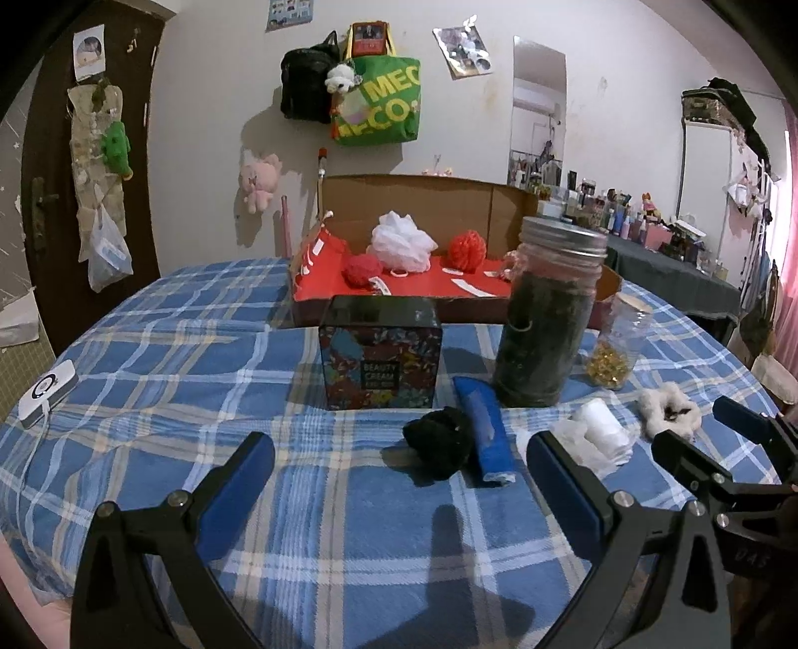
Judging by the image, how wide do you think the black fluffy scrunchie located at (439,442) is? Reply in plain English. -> A grasp on the black fluffy scrunchie located at (439,442) requires a jaw opening of about 3cm.
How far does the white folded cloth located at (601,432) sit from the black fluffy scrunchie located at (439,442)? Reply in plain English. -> Going straight from the black fluffy scrunchie located at (439,442) to the white folded cloth located at (601,432) covers 11cm.
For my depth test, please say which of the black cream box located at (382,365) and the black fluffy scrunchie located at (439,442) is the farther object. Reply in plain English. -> As for the black cream box located at (382,365) and the black fluffy scrunchie located at (439,442), the farther away is the black cream box.
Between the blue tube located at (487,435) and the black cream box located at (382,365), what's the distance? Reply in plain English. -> The distance of the blue tube located at (487,435) from the black cream box located at (382,365) is about 7cm.
